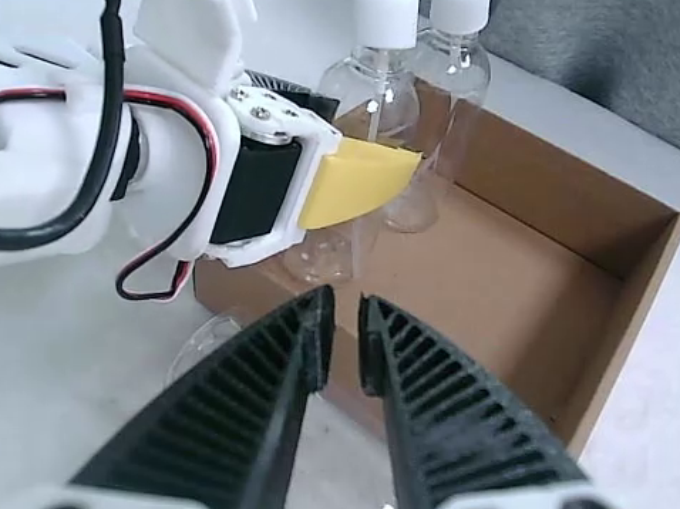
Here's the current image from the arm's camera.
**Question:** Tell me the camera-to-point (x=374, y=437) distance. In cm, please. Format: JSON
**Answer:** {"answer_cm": 26.4}

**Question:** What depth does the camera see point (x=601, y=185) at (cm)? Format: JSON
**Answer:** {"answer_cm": 30.9}

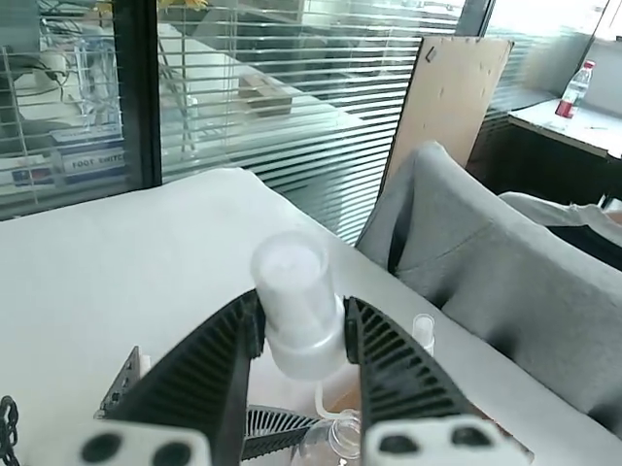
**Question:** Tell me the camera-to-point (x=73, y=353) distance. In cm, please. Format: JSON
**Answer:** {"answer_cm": 45.2}

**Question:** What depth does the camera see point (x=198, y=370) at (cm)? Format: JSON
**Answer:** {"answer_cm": 9.6}

